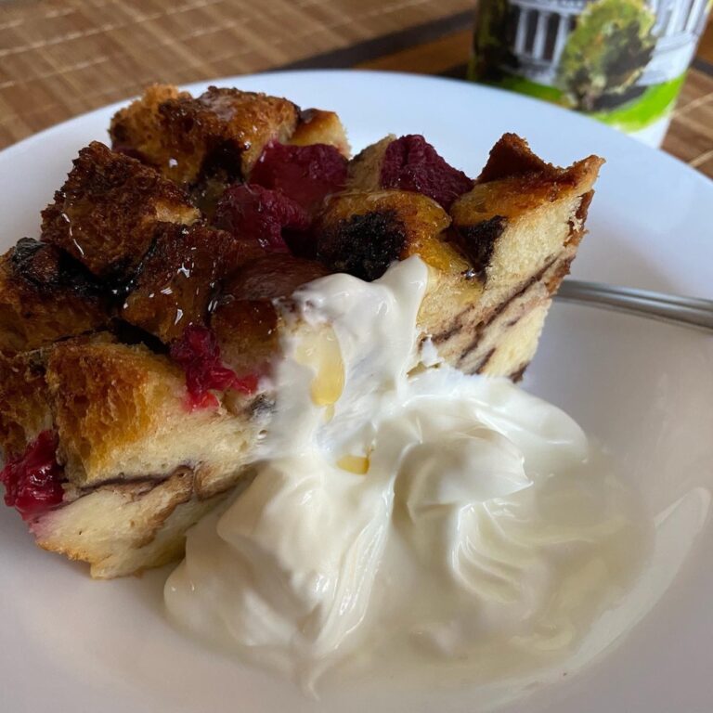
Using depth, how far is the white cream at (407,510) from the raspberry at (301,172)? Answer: Roughly 71 mm.
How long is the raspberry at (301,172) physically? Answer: Roughly 19 mm.
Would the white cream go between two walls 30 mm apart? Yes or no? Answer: No.
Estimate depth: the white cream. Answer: Roughly 223 mm.
